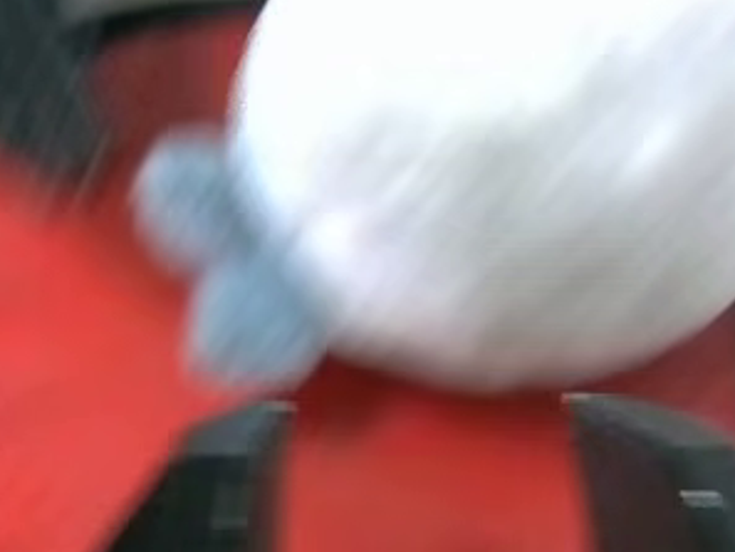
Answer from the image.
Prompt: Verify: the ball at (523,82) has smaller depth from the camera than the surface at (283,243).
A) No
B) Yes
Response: B

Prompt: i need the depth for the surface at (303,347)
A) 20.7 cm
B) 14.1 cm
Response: B

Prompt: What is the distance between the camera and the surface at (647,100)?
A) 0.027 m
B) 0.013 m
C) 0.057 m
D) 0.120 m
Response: D

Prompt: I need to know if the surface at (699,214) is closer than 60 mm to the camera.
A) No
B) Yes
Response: A

